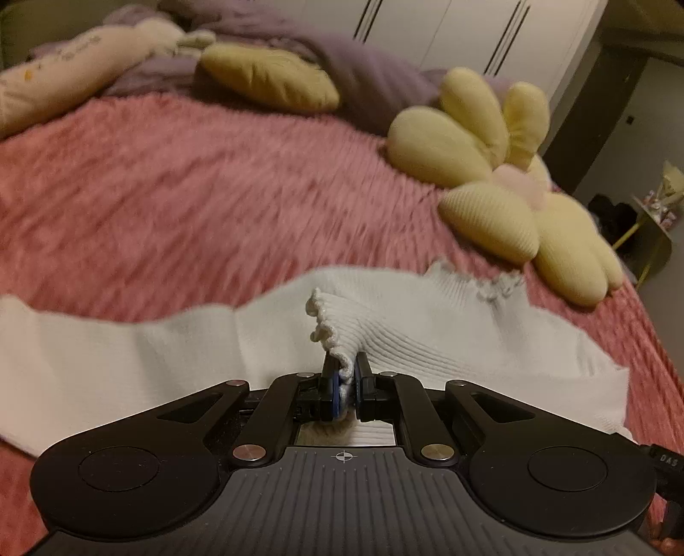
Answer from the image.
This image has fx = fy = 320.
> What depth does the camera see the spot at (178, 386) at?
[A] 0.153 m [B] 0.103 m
A
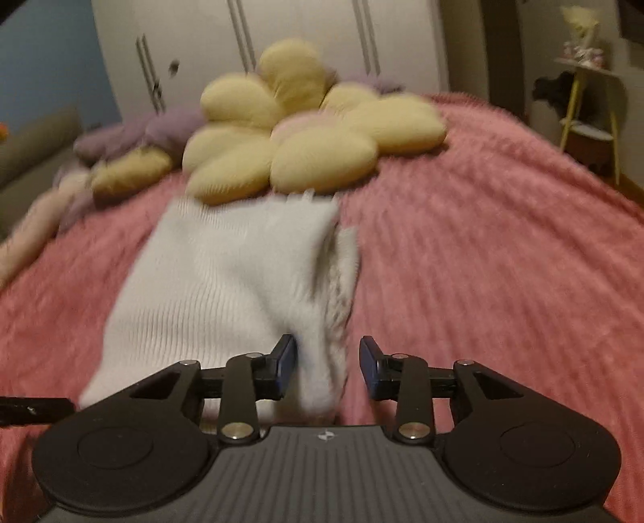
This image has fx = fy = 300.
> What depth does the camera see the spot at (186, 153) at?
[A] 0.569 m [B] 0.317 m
A
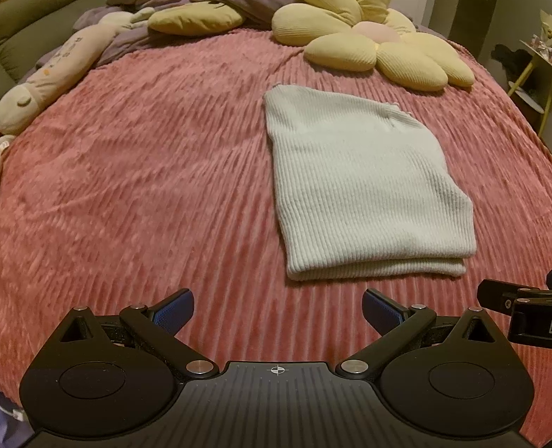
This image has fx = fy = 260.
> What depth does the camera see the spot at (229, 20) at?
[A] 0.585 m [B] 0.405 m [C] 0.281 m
A
